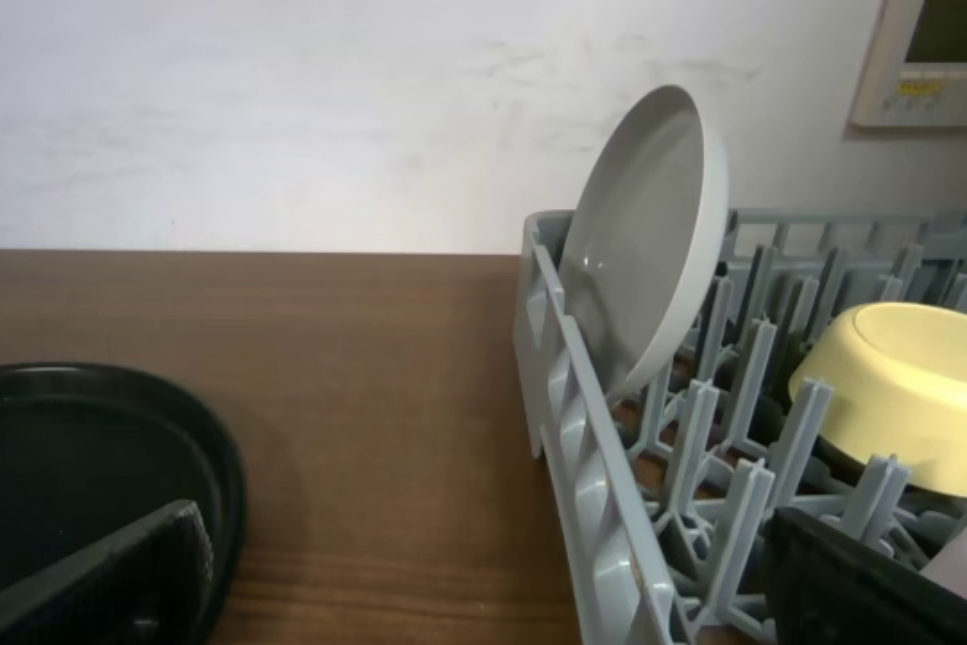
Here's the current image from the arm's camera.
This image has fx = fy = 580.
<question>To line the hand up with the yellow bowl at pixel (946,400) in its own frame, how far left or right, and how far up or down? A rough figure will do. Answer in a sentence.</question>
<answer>To center the yellow bowl at pixel (946,400) on the tool axis, the gripper moves 204 mm to the right and 66 mm down.</answer>
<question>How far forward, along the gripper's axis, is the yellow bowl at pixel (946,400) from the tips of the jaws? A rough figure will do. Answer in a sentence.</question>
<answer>The yellow bowl at pixel (946,400) is 146 mm ahead.</answer>
